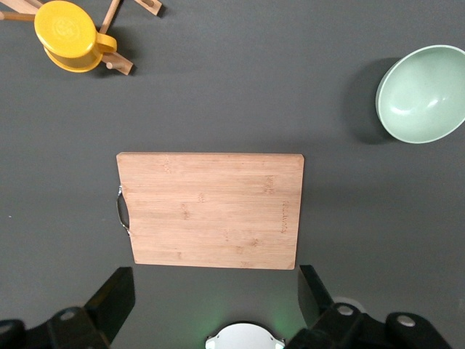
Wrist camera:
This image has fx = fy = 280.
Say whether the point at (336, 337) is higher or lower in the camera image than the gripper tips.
Lower
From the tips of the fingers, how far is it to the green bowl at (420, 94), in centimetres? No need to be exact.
45 centimetres
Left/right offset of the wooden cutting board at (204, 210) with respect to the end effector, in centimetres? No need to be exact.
Left 5 centimetres
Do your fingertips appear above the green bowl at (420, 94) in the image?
No
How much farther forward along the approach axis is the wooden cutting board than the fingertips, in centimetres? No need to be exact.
36 centimetres
